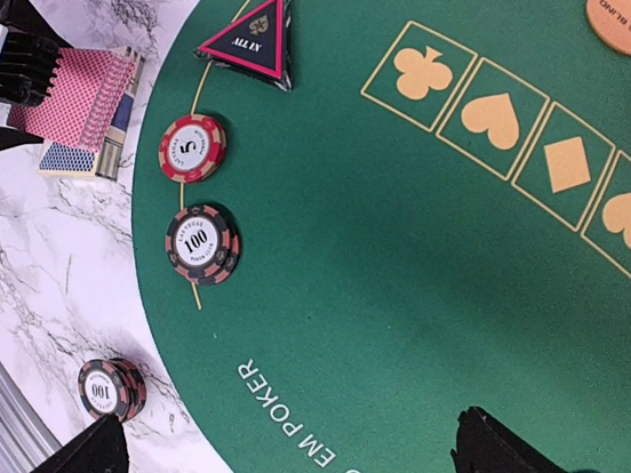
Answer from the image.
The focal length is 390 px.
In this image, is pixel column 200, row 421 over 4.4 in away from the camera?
Yep
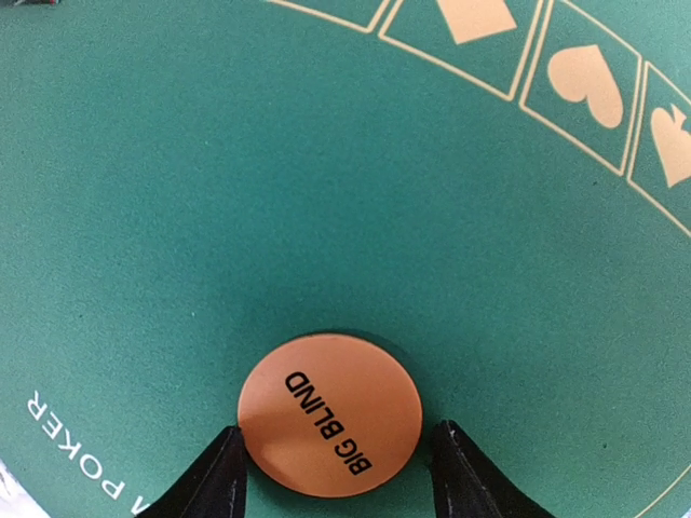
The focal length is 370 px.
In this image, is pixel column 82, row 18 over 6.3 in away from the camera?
Nope
